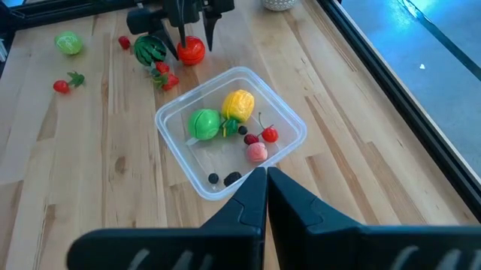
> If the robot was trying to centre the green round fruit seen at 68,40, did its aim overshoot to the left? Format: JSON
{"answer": "no"}
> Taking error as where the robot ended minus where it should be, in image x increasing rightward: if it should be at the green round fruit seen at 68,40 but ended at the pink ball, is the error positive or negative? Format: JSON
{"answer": "positive"}
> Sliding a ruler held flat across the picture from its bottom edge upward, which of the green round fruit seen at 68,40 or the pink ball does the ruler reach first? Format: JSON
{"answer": "the pink ball"}
